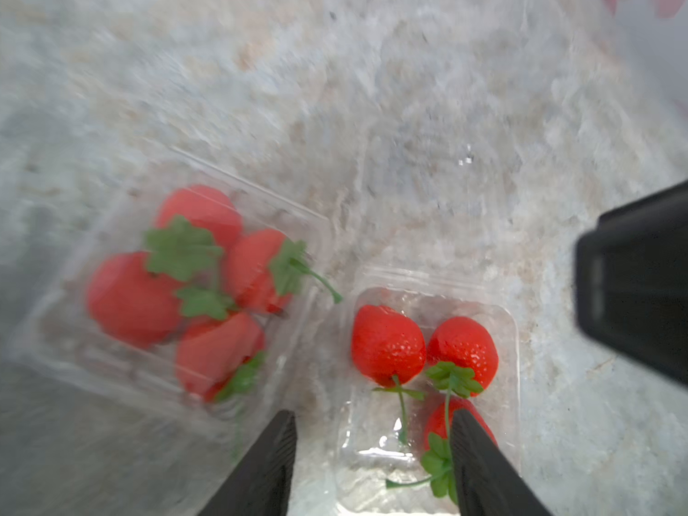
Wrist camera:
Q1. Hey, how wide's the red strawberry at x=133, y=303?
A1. Approximately 4.1 centimetres.

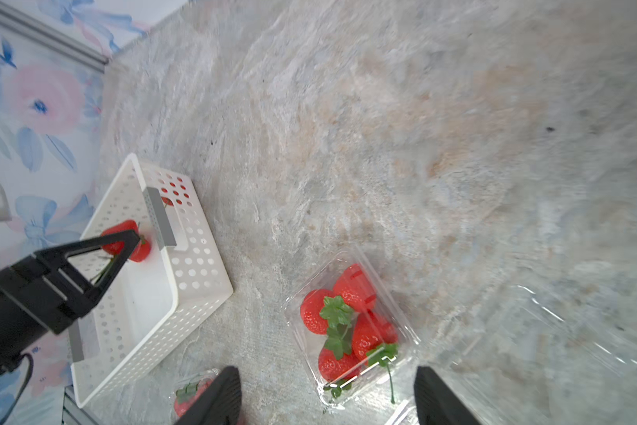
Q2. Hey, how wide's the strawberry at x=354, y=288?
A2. Approximately 3.6 centimetres.

